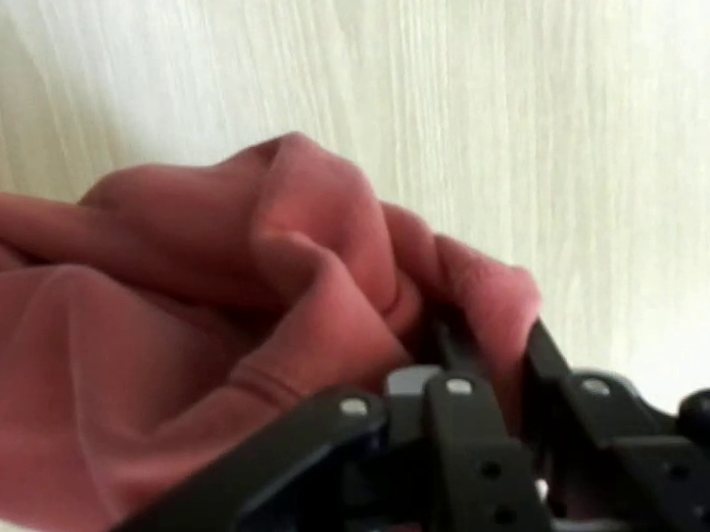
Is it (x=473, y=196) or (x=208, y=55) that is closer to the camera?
(x=208, y=55)

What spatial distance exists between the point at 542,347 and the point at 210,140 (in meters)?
0.408

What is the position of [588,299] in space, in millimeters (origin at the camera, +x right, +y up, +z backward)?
(220, -32, -708)

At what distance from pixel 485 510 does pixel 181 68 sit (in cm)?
45.6

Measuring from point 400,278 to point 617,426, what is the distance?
0.209 feet

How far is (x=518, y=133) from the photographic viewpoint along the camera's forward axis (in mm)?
622

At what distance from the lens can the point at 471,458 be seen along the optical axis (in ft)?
0.328

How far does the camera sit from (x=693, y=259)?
0.749m

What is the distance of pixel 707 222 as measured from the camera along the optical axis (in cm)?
74.2

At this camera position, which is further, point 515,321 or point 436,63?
point 436,63

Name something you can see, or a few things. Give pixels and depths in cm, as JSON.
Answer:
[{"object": "tabletop", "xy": [481, 56], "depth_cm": 58.7}]

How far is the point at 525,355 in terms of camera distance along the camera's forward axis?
0.478ft

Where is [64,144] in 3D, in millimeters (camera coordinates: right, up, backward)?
(-185, 77, -475)

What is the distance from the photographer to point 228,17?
50.2 centimetres

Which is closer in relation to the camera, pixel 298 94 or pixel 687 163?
pixel 298 94

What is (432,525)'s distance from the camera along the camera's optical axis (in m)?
0.107

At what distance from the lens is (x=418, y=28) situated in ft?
1.837

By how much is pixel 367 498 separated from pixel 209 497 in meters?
0.032
